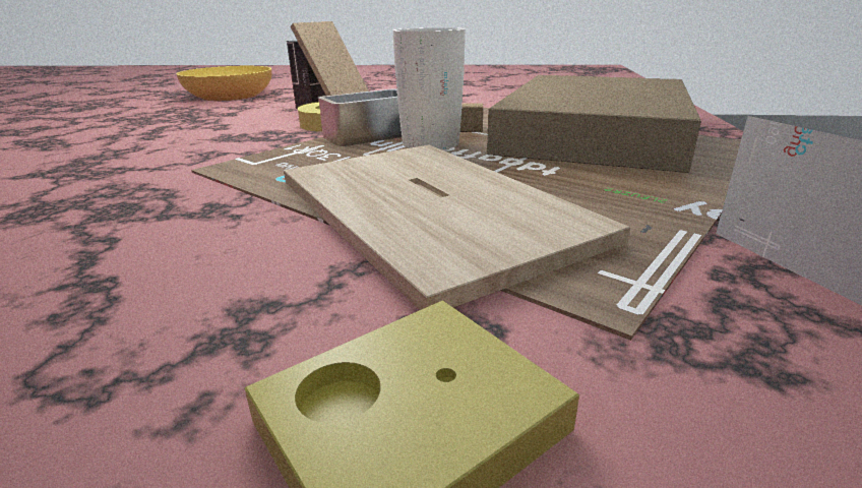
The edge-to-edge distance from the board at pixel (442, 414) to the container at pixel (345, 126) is 28.8 cm.
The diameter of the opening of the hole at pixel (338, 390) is 2.5 cm.
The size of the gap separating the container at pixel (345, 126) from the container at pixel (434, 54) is 0.7 cm.
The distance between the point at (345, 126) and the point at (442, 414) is 34.4 cm.
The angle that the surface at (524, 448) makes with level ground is 90 degrees.
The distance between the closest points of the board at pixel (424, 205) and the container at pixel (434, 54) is 1.5 cm.
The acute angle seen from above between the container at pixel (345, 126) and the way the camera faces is 59 degrees.
